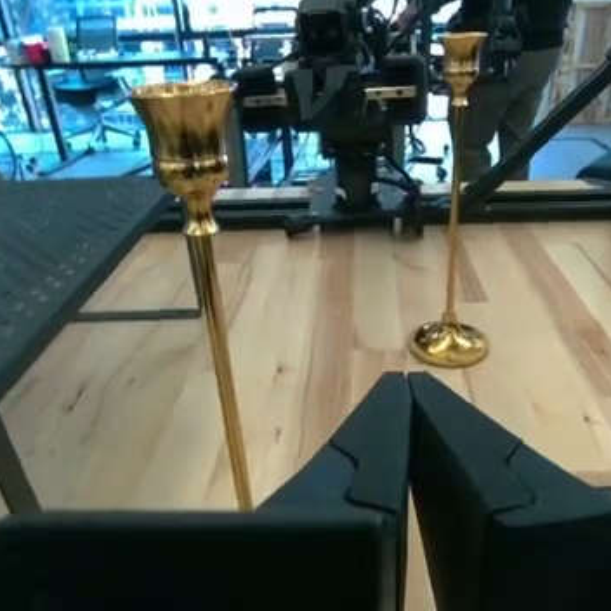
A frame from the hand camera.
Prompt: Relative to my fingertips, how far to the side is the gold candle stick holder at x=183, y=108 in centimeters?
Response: left by 6.0

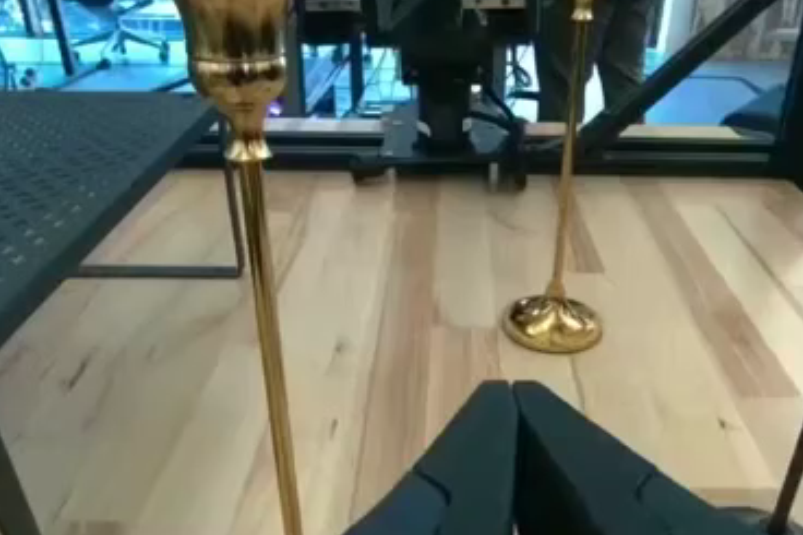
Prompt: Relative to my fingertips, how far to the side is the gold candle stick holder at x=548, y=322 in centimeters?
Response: right by 5.4

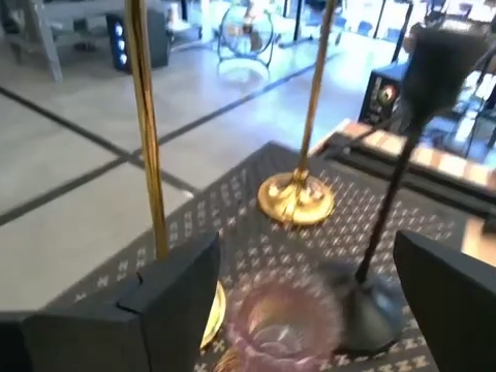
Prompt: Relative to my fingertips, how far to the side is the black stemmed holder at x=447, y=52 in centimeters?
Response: right by 4.9

